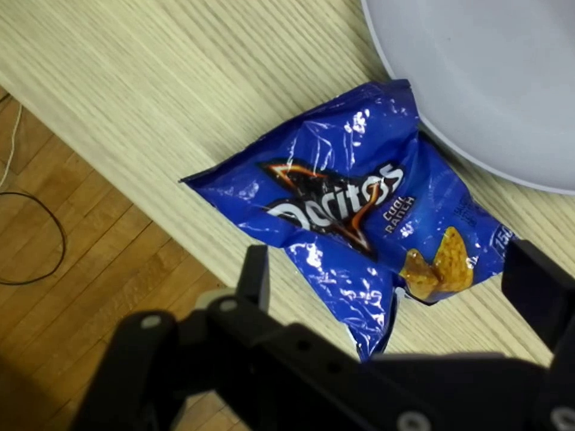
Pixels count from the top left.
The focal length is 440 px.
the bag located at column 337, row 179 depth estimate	20 centimetres
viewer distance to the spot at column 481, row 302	27 centimetres
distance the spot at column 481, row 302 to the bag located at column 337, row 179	14 centimetres
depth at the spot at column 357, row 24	23 centimetres
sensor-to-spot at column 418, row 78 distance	23 centimetres
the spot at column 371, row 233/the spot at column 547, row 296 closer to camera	The spot at column 547, row 296
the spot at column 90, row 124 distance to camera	26 centimetres
